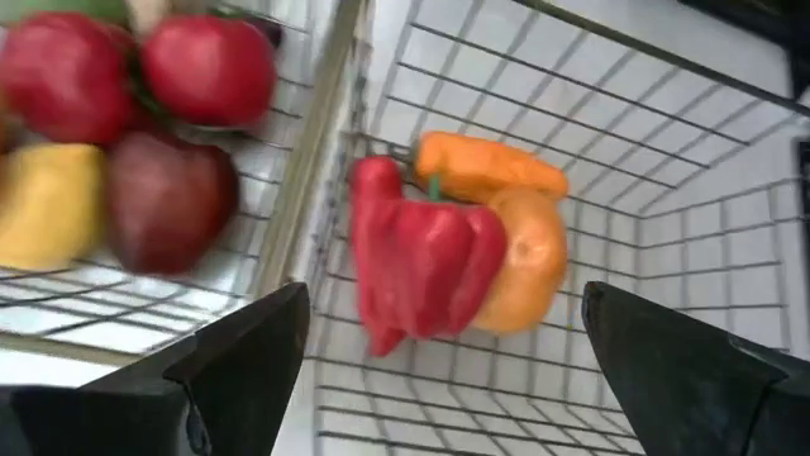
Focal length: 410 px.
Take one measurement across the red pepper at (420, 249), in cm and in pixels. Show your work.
True size ≈ 8.6 cm
Edges: (353, 258), (505, 239)
Apparent size = sqrt((505 - 353)^2 + (258 - 239)^2) = 153 px
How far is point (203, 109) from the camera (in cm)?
21.7
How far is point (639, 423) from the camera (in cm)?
8.5
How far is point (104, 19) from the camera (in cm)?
23.1
